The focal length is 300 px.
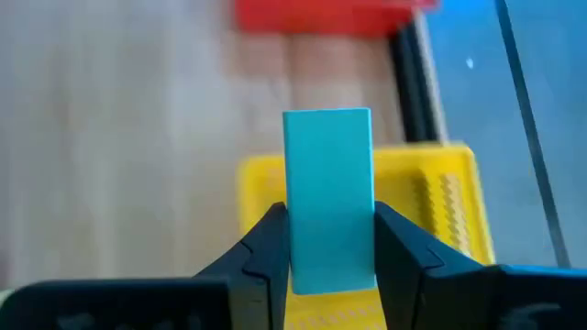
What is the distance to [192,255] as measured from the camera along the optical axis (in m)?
0.20

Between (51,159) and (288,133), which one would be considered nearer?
(288,133)

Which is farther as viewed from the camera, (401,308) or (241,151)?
(241,151)

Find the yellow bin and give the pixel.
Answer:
[440,183]

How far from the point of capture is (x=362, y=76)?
258 mm

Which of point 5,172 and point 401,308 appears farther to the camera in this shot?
point 5,172

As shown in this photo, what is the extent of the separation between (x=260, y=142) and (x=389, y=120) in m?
0.11

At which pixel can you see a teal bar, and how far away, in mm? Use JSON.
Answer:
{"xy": [327, 174], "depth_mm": 90}

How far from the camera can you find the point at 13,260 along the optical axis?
0.17m

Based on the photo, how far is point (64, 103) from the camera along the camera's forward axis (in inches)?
7.65

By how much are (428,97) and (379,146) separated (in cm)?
6.3

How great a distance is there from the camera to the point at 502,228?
0.80 meters

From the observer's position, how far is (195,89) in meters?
0.22

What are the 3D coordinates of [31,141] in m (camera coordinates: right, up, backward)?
(-0.168, 0.016, -0.186)

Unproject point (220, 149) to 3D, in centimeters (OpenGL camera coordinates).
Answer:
(-5.7, 1.2, -21.5)

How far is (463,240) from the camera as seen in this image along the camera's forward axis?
20.0 centimetres

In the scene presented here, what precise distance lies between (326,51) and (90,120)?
0.18 m

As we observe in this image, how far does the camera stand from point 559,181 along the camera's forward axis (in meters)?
0.90

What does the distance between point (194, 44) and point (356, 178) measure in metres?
0.19
